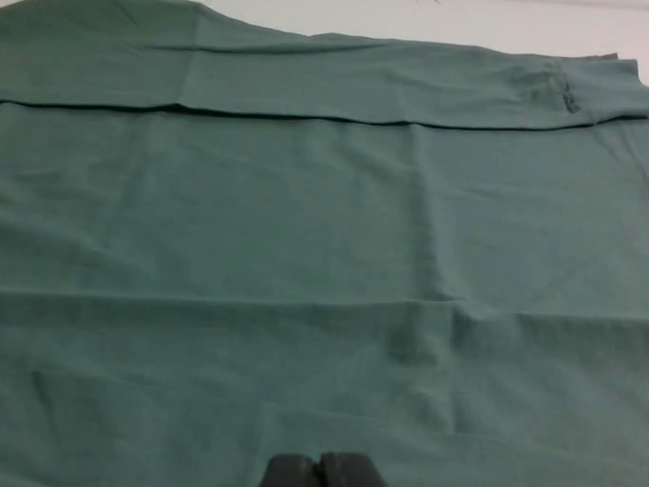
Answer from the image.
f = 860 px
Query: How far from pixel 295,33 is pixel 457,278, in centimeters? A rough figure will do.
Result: Best guess: 31 centimeters.
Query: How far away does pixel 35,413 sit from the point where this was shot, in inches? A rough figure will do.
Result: Somewhere near 13 inches.
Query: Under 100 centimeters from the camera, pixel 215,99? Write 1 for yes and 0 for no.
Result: 1
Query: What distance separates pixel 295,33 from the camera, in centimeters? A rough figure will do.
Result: About 66 centimeters.
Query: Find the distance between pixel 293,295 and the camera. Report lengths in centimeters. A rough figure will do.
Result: Somewhere near 39 centimeters.
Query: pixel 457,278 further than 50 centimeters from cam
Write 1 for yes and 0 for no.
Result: 0
